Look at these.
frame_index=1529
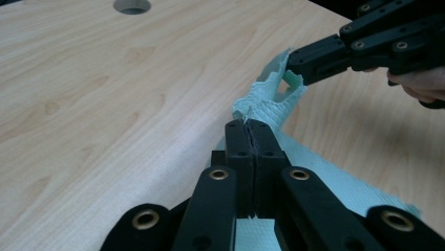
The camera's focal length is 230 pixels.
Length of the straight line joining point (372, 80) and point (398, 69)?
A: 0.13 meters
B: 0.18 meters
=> B
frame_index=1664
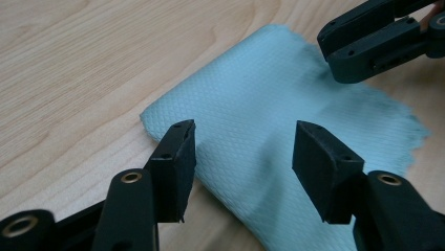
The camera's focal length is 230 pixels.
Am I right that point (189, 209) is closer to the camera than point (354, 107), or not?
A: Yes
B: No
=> A
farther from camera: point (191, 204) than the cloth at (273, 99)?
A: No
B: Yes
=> A
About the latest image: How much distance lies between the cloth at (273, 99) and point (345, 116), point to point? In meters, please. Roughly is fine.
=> 0.05 meters
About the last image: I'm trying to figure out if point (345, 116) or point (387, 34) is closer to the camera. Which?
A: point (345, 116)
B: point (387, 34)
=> B
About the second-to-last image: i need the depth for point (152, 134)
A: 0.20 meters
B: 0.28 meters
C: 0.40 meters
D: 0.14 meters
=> A
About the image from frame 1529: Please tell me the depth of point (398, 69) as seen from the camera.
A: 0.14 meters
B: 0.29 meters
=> A
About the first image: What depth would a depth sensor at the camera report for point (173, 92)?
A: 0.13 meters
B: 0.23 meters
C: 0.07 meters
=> B
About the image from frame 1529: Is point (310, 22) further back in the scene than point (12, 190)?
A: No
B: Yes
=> B
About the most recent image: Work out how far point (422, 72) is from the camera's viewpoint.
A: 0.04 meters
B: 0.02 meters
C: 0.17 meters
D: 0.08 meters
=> C
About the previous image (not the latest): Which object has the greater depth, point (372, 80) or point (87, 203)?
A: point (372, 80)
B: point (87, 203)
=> A
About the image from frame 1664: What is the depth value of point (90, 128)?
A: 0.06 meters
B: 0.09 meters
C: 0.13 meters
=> C
